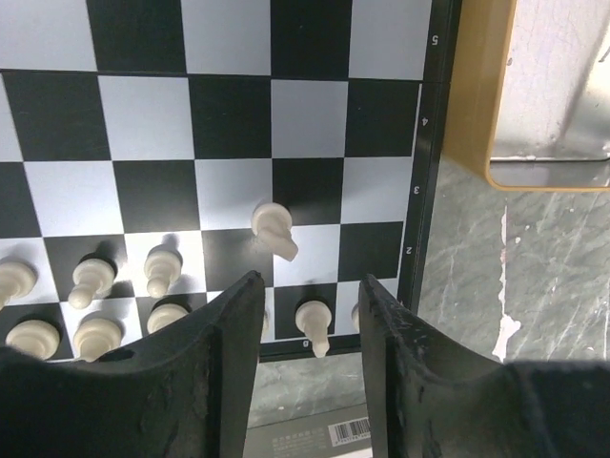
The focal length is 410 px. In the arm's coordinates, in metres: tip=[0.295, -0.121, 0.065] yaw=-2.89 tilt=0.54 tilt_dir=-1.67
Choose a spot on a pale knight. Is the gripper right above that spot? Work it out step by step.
Pale knight: at (274, 230)
Going straight down, the gripper lands at: (300, 248)
Offset right in the picture: about -0.010 m
Offset up in the picture: about 0.008 m
Picture right, in the arm's axes = (cos(yaw), sin(yaw)) = (cos(-2.89), sin(-2.89)) = (-0.969, -0.249)
Picture up, in the arm's axes = (-sin(yaw), cos(yaw)) = (0.249, -0.969)
Move = offset right * picture right + offset up * picture up = -0.010 * (-0.969, -0.249) + 0.008 * (0.249, -0.969) = (0.012, -0.005) m
Goal = tip + move = (0.295, -0.121) + (0.012, -0.005) = (0.307, -0.126) m
Distance to move = sqrt(0.012^2 + (-0.005)^2) = 0.013 m
Lined up (within 0.02 m)? 0.013 < 0.02, so yes
